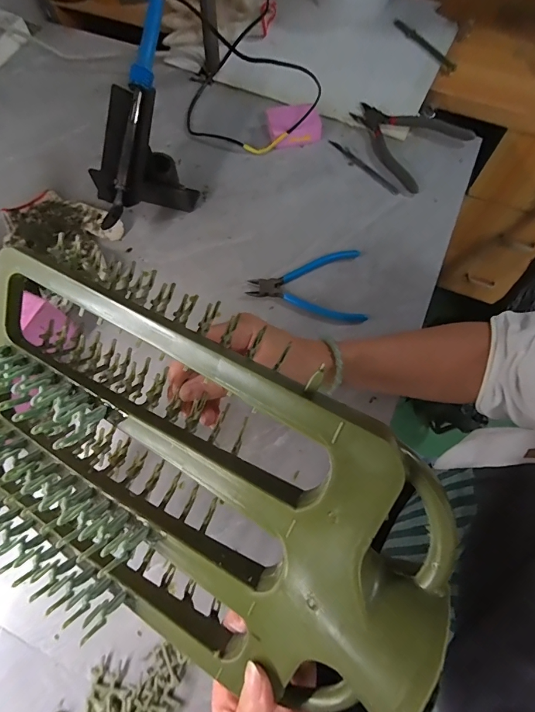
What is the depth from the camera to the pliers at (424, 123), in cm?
56.7
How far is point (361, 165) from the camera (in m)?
0.553
